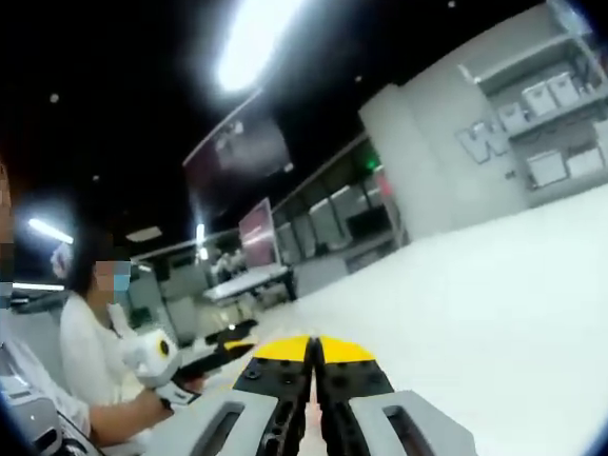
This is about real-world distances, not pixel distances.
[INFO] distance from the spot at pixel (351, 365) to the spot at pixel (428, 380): 188 millimetres
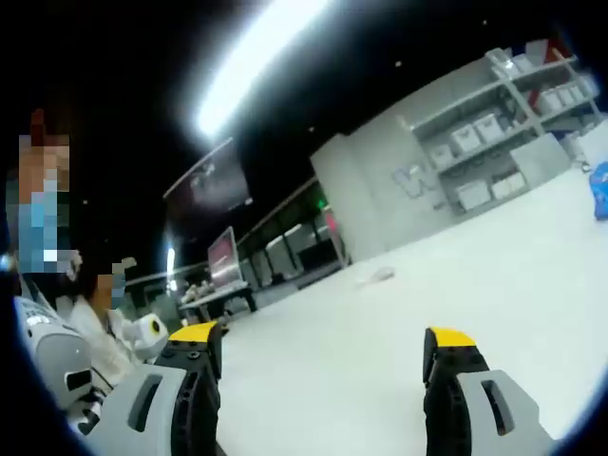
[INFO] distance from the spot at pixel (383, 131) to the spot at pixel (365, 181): 831 millimetres
